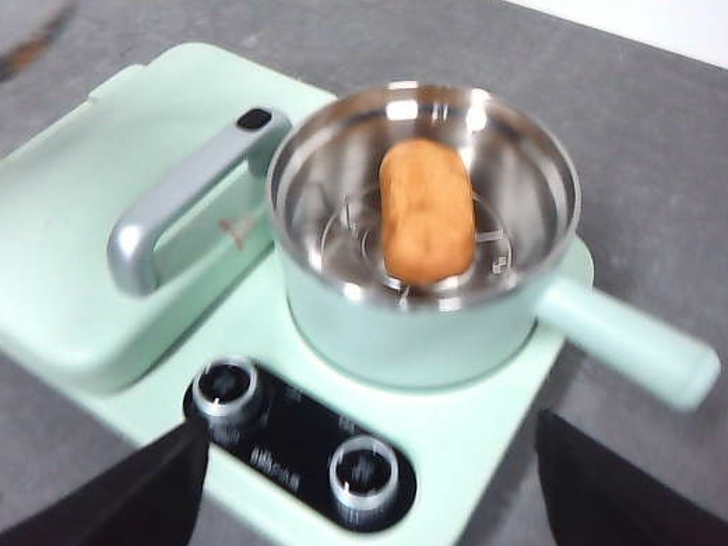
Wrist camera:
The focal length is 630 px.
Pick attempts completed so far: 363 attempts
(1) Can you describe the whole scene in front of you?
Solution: A mint-green cooking appliance sits on a grey surface, with a closed lid section on the left and a matching pot on the right. The pot has a shiny metal interior and holds an orange-brown, rounded object. Two knobs sit on a black panel at the front, and dark gripper fingers show at the bottom edge of your view.
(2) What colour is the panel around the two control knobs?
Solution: The panel around the knobs is black.
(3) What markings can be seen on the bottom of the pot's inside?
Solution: There are pale circular lines on the shiny metal bottom of the pot.
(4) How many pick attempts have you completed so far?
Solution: 363 attempts
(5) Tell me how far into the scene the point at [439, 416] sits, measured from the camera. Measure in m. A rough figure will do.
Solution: 0.33 m
